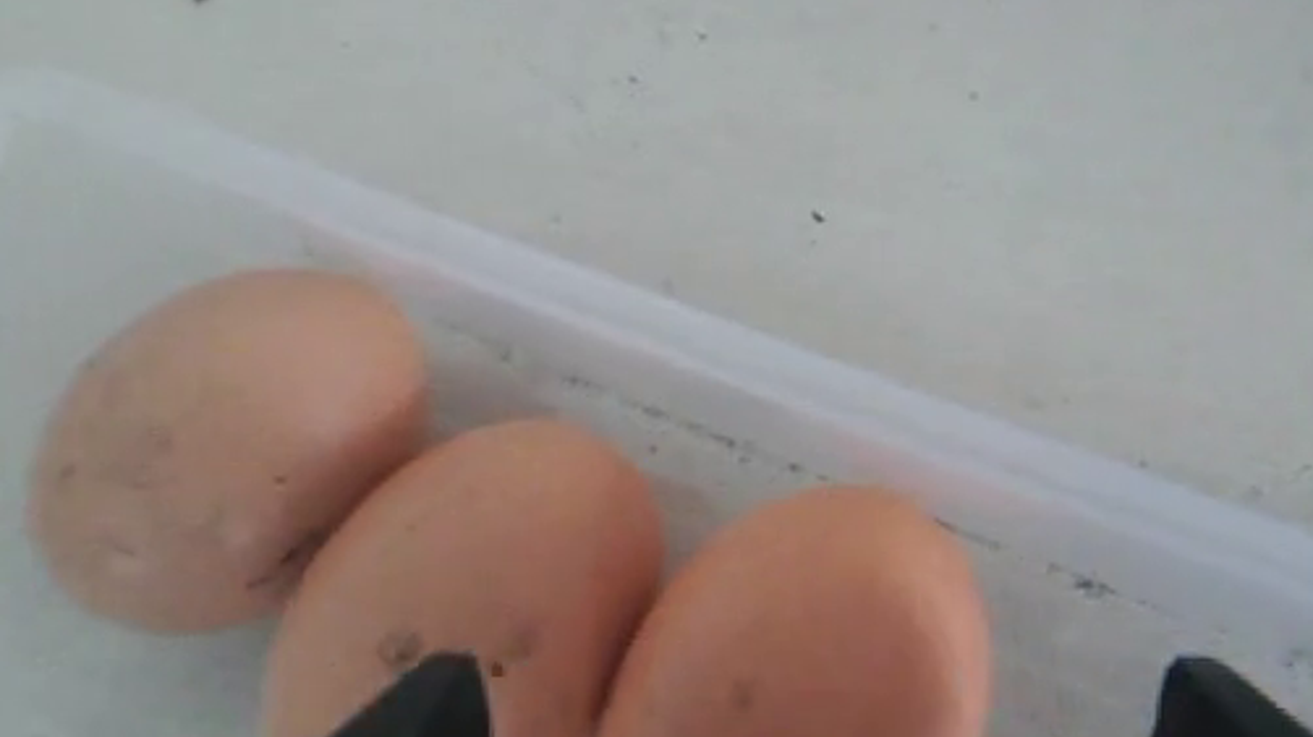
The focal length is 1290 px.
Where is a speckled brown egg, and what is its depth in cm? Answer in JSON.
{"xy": [508, 550], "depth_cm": 15.5}
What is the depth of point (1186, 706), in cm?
10.6
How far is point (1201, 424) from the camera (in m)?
0.18
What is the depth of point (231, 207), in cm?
22.0
